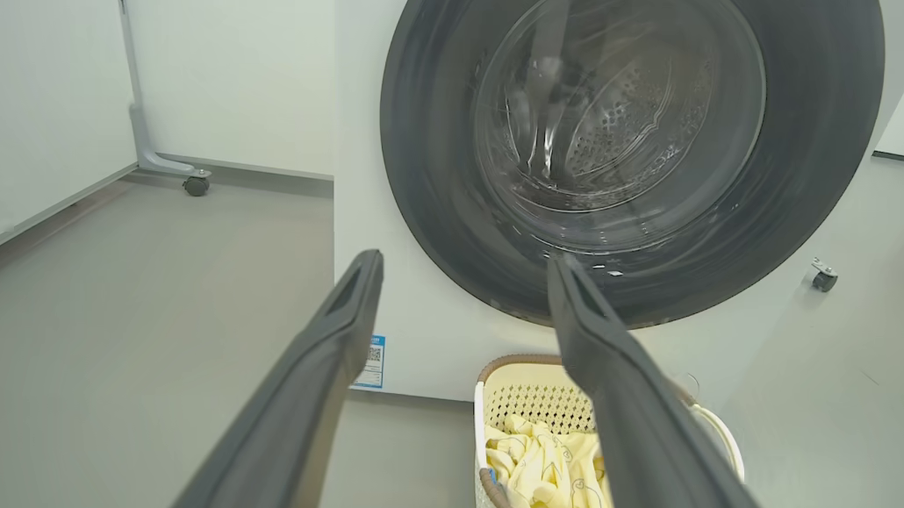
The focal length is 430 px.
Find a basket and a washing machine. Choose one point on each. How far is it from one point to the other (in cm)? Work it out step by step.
Basket: at (527, 389), depth ≈ 58.4 cm
Washing machine: at (625, 58), depth ≈ 44.4 cm
Difference across the image ≈ 40.9 cm
Depth difference = 58.4 - 44.4 = 14.0 cm
Total distance = √(difference across the image² + depth difference²) = √(40.9² + 14.0²) = 43.2 cm
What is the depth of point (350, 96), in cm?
43.8
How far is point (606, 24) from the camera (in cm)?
42.0
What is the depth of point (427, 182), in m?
0.448
